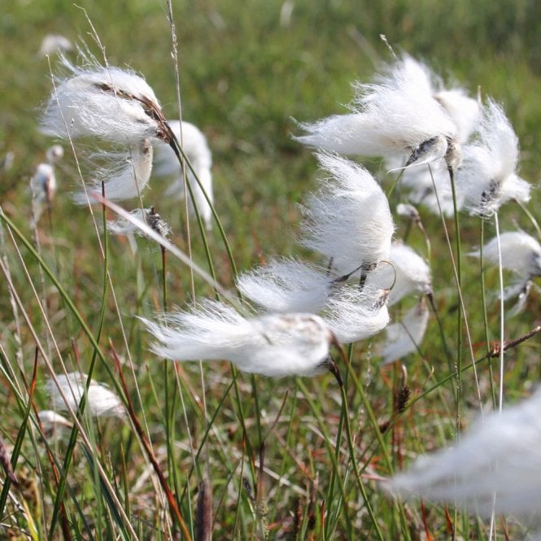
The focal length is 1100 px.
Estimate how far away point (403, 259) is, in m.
0.35
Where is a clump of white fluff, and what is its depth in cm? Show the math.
Pixel: (245, 339)
Edge pixels: (147, 328), (328, 347)
Apparent size = sqrt((328 - 147)^2 + (347 - 328)^2) = 182 px
Actual size ≈ 4.1 cm
Distance = focal length * actual size / apparent size = 1100 * 4.1 / 182 = 24.8 cm
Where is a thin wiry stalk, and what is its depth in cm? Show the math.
Pixel: (85, 390)
Edge pixels: (51, 537), (102, 183)
Apparent size = sqrt((102 - 51)^2 + (537 - 183)^2) = 358 px
Actual size ≈ 10.0 cm
Distance = focal length * actual size / apparent size = 1100 * 10.0 / 358 = 30.7 cm
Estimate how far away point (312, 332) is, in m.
0.24
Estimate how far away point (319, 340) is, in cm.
24.2
